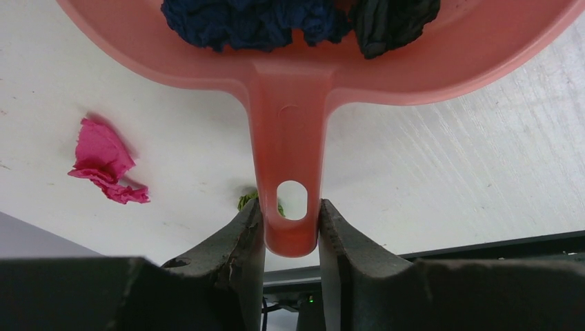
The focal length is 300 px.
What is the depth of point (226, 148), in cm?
17.7
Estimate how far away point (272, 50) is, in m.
0.10
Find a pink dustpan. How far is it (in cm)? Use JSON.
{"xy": [293, 83], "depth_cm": 9.7}
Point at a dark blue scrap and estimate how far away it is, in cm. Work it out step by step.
Position in the image: (248, 24)
Endpoints: (168, 25), (350, 25)
Size in the image = 350 − 168 = 182 px
Real size ≈ 5.8 cm
Distance from the camera = focal length × real size ÷ size in the image = 300 × 5.8 ÷ 182 = 9.6 cm
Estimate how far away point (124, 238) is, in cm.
34.7
